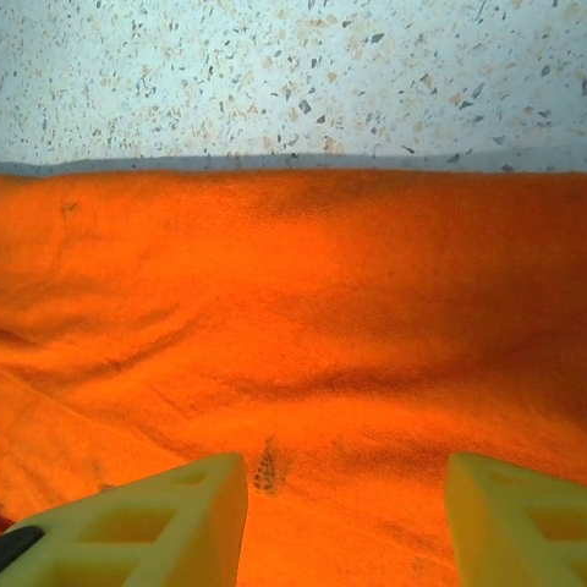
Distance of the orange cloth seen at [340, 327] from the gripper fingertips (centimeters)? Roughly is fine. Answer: 5
